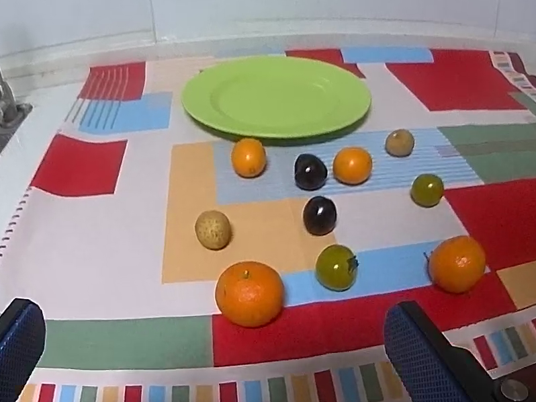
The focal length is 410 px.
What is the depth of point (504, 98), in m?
0.47
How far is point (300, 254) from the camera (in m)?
0.28
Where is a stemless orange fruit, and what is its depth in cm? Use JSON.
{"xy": [455, 264], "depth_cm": 22.7}
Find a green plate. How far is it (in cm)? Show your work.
Position in the image: (261, 97)
Edge pixels: (181, 97), (370, 97)
Size in pixels = 370 - 181 = 189 px
Actual size ~ 21.7 cm
Depth = focal length * actual size / size in pixels = 410 * 21.7 / 189 = 47.1 cm
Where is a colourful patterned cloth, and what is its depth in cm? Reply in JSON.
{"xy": [146, 388], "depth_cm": 21.1}
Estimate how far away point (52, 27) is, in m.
0.56
